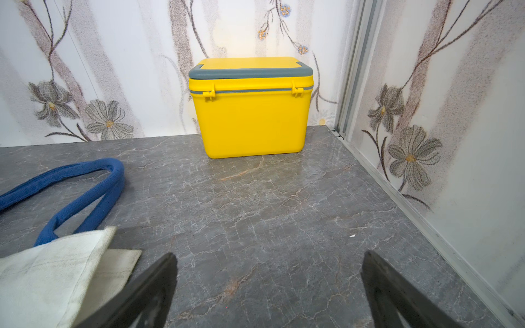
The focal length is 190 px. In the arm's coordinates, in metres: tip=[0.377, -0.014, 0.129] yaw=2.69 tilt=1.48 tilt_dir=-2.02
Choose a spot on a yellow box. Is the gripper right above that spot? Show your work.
Yellow box: pixel (250, 94)
Spot straight below the gripper: below the image
Gap right in the image ≈ -0.029 m
Gap up in the image ≈ 0.267 m
Image right, in the arm's axes = (cos(yaw), sin(yaw)) = (cos(2.69), sin(2.69)) = (-0.900, 0.436)
Image up, in the arm's axes = (-sin(yaw), cos(yaw)) = (-0.436, -0.900)
Move = gap right * image right + gap up * image up = -0.029 * (-0.900, 0.436) + 0.267 * (-0.436, -0.900) = (-0.090, -0.253) m
Goal = tip + move = (0.377, -0.014) + (-0.090, -0.253) = (0.287, -0.267) m
Length of the move = sqrt((-0.090)^2 + (-0.253)^2) = 0.269 m
Lined up (within 0.02 m)? 0.269 >= 0.02, so no
